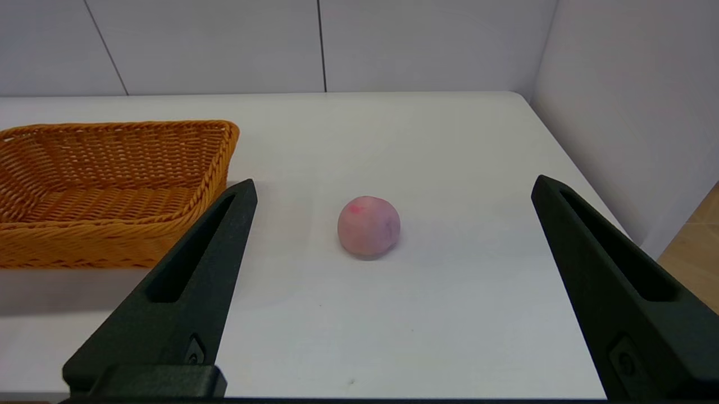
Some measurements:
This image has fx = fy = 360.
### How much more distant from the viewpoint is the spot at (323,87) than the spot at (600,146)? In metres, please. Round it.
0.21 m

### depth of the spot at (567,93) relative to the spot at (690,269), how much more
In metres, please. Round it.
0.18 m

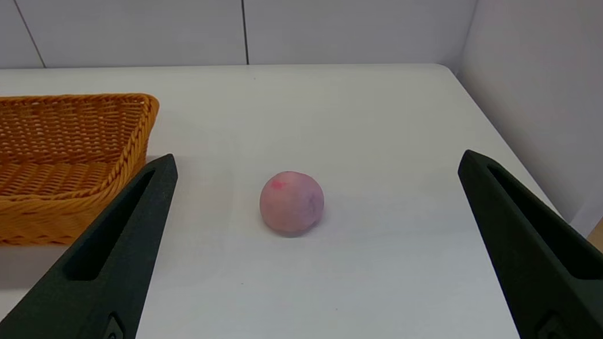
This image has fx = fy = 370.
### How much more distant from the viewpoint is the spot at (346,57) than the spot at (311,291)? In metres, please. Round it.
0.38 m

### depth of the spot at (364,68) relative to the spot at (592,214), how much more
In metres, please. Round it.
0.28 m

